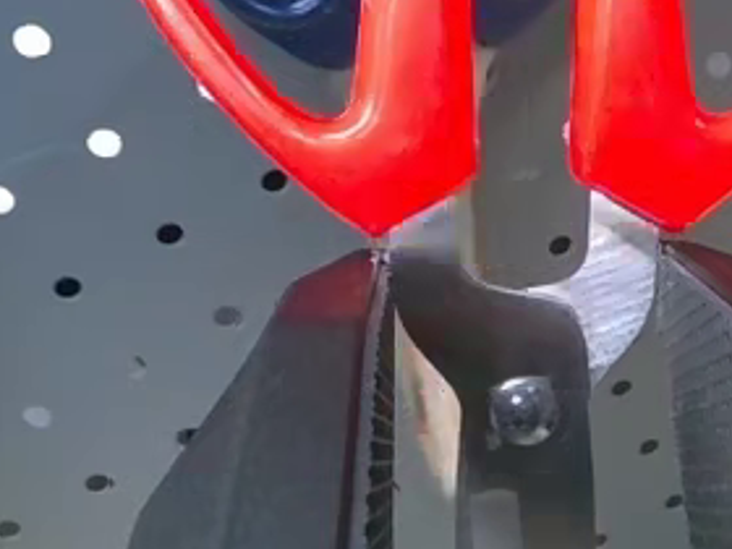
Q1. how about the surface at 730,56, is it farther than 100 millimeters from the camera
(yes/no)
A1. yes

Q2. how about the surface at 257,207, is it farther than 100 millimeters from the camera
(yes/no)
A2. yes

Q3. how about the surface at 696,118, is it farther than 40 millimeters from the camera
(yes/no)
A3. yes

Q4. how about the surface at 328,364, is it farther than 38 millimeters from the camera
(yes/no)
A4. yes

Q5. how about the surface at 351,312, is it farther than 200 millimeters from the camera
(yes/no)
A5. no

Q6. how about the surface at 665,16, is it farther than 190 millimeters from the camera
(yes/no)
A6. no

